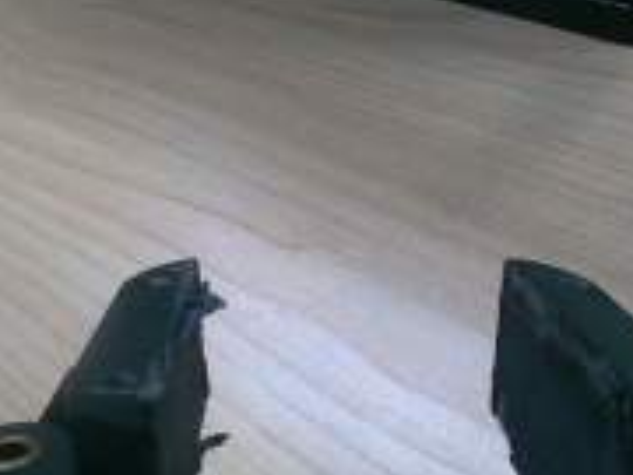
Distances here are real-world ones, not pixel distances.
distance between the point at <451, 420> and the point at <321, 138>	9.1 cm
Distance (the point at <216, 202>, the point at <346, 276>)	4.7 cm
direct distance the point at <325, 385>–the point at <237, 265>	4.3 cm
